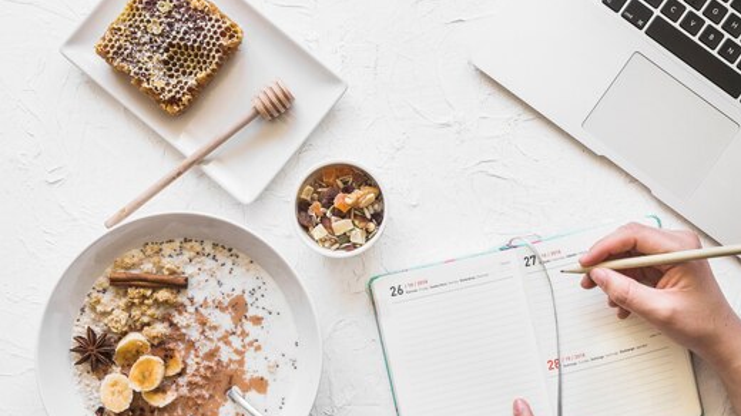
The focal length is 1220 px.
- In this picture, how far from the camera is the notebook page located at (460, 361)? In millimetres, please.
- ~1010 mm
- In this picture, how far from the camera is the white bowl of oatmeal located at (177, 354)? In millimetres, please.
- ~986 mm
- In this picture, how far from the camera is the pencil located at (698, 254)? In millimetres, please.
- ~918 mm
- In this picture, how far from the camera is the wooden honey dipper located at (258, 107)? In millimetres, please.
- ~988 mm
